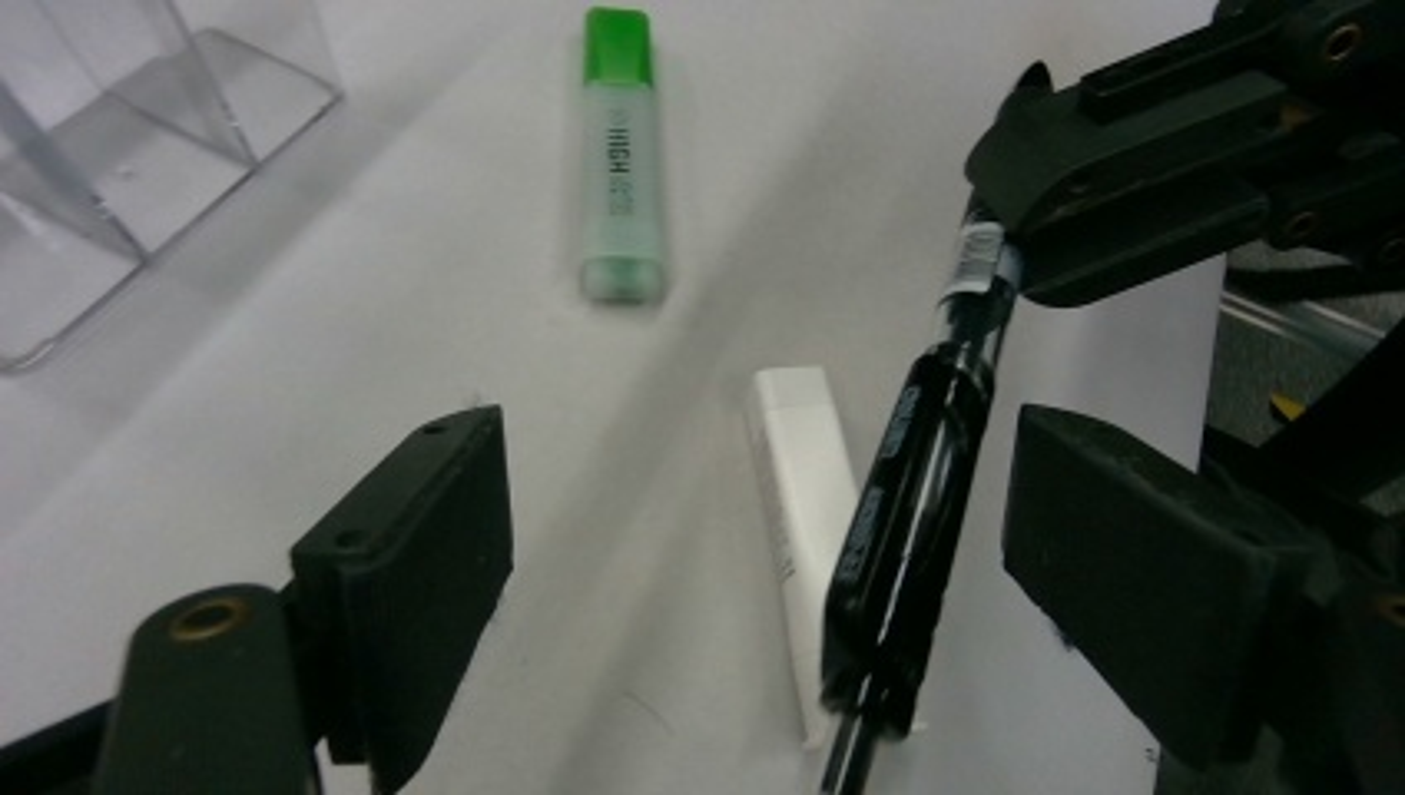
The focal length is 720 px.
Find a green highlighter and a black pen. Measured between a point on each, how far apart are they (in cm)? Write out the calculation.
Green highlighter: at (621, 269), depth ≈ 20.1 cm
Black pen: at (906, 528), depth ≈ 9.7 cm
Difference in the image plane ≈ 7.3 cm
Depth difference = 20.1 - 9.7 = 10.4 cm
Distance = √(difference in the image plane² + depth difference²) = √(7.3² + 10.4²) = 12.7 cm
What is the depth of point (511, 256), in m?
0.215
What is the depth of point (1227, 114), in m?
0.102
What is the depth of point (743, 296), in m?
0.219
